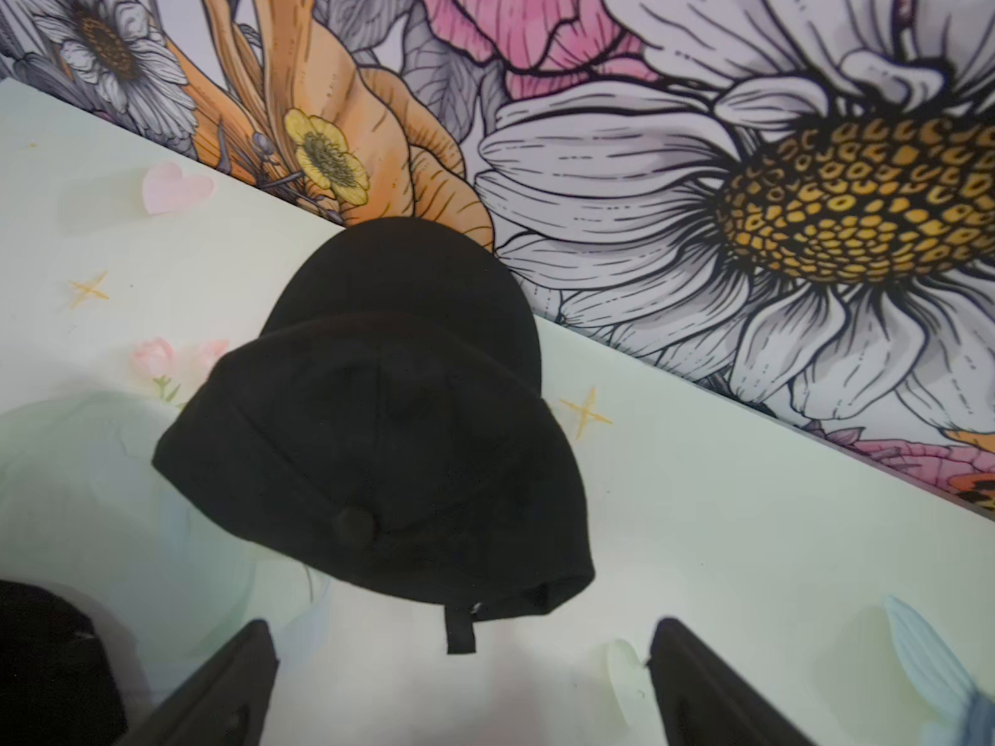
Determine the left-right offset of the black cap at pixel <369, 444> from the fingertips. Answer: Left: 1.6 in.
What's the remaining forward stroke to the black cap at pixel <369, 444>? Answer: 3.5 in.
